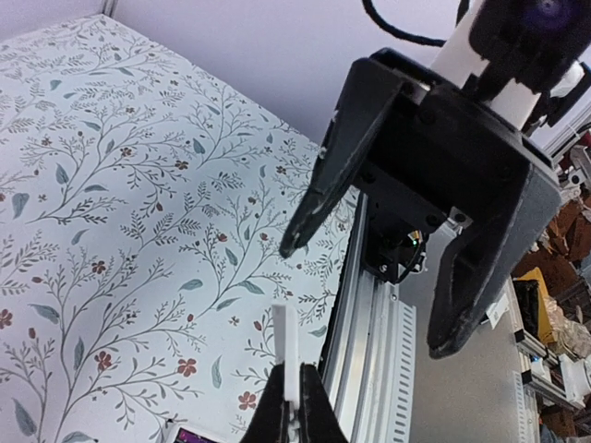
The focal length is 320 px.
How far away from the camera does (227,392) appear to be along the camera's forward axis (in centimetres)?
24.8

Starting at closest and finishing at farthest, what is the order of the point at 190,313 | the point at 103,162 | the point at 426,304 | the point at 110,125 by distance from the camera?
the point at 190,313 < the point at 103,162 < the point at 110,125 < the point at 426,304

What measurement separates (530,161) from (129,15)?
0.82 metres

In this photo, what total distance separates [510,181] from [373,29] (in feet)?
1.71

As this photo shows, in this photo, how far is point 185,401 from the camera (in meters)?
0.22

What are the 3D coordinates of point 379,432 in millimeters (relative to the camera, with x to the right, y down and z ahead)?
(97, 241, 288)

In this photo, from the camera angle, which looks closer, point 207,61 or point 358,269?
point 358,269

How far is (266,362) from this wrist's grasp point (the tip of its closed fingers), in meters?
0.21

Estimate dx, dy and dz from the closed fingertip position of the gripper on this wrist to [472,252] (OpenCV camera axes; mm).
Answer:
(77, -37, 27)

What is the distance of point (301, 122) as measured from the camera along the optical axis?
0.66 metres

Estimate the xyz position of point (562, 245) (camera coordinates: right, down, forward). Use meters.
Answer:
(3.157, 0.327, 2.745)

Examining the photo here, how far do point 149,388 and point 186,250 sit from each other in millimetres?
147

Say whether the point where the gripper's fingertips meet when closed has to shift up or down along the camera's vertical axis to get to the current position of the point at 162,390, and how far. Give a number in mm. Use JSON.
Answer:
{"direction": "down", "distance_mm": 93}

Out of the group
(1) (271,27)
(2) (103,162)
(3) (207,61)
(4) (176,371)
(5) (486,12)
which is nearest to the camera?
(5) (486,12)

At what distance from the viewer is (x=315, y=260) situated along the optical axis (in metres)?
0.41

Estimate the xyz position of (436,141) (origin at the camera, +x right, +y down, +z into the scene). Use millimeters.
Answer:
(60, -32, 121)

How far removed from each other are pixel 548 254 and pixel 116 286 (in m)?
4.05

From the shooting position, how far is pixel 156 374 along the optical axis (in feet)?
0.74

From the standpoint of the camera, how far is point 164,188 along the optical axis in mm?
351

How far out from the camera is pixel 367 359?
350 millimetres

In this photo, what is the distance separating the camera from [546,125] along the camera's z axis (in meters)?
0.50

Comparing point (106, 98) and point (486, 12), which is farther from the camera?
point (106, 98)

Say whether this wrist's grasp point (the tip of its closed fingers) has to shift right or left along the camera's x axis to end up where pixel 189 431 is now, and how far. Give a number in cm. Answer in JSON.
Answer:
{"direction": "left", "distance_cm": 8.1}

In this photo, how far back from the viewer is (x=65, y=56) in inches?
15.33

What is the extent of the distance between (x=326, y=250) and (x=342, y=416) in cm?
22.1

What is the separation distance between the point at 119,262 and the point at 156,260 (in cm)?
3.8
